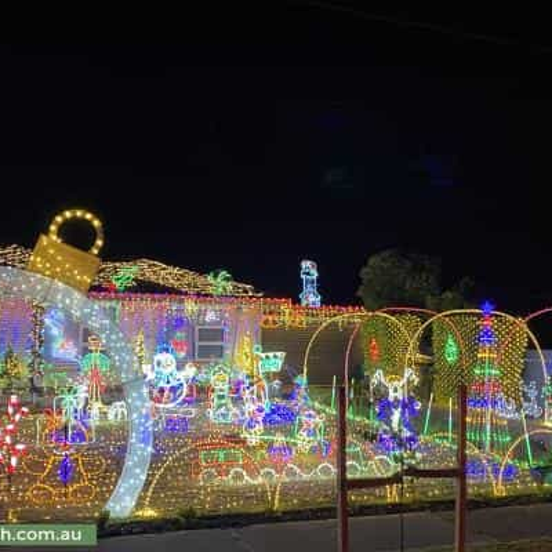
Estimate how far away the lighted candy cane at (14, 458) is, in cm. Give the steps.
Edge pixels: (23, 442), (7, 474)
Actual span: about 38.9 cm
Span in pixels = sqrt((23 - 7)^2 + (474 - 442)^2) = 36 px
Focal length: about 740 px
Depth = focal length * actual span / span in pixels = 740 * 38.9 / 36 = 799.6 cm
